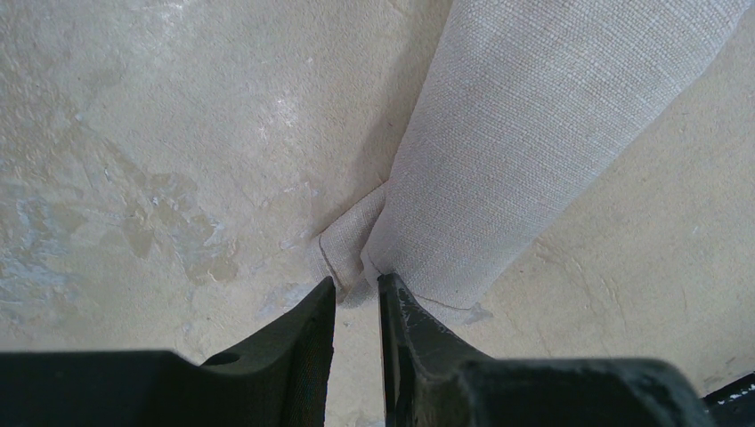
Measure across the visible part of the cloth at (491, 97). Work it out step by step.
True size ≈ 6.9 cm
Edge pixels: (438, 46), (586, 187)
Size in pixels = sqrt((586 - 438)^2 + (187 - 46)^2) = 204 px
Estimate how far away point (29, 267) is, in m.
0.169
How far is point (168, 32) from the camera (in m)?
0.126
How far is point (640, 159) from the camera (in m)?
0.160
